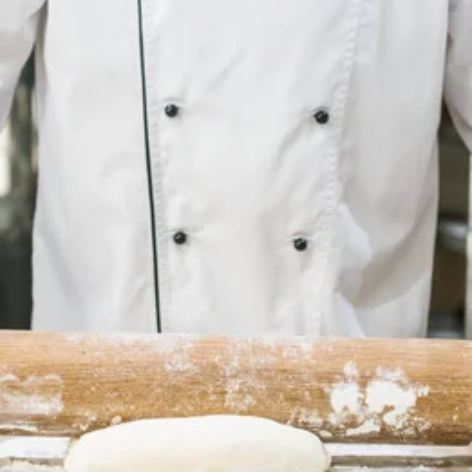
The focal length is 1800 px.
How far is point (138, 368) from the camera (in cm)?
136.4
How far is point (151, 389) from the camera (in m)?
1.364
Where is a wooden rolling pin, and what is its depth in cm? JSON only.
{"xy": [223, 384], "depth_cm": 136.3}
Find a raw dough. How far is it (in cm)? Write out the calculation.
Location: (196, 453)
Opposite edges: (67, 456), (326, 451)
Span in the image = √((326 - 67)² + (456 - 451)²) = 259 px
True span ≈ 18.7 cm
Depth = focal length × true span / span in the image = 1800 × 18.7 / 259 = 130.0 cm
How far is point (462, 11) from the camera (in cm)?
170.4
